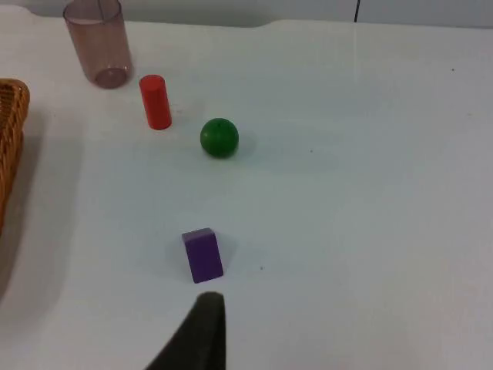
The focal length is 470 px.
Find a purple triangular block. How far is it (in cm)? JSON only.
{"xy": [204, 255], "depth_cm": 42.8}
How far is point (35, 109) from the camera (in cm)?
59.6
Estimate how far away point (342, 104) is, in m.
0.598
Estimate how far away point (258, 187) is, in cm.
50.8
